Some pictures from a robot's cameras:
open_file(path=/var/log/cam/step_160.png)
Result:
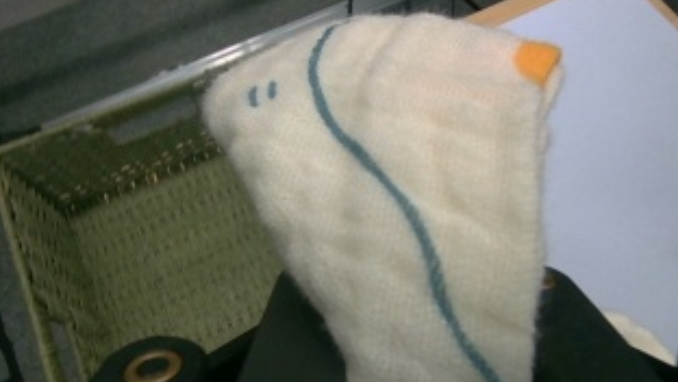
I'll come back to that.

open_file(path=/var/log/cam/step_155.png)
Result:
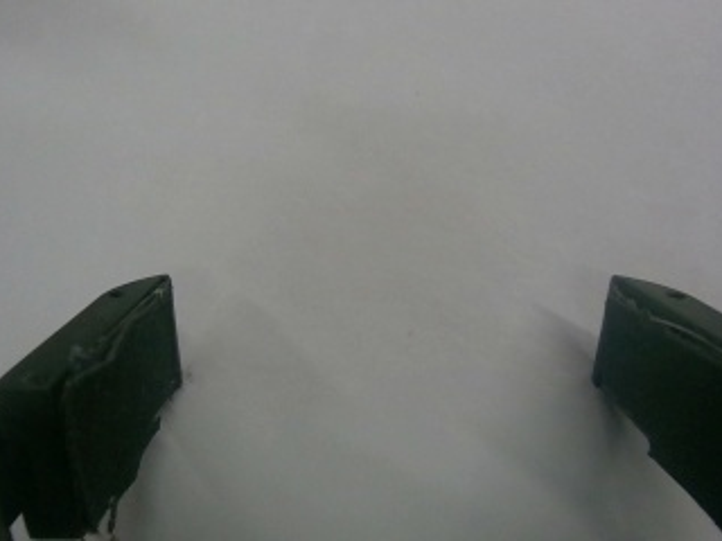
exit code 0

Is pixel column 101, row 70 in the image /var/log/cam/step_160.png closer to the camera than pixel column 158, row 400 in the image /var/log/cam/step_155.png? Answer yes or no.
No.
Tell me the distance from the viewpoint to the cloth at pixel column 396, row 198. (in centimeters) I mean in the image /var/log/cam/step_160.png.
6.3
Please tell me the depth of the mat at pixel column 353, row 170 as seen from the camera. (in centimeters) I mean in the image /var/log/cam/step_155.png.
12.4
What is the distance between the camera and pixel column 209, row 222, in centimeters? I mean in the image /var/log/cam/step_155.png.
11.5
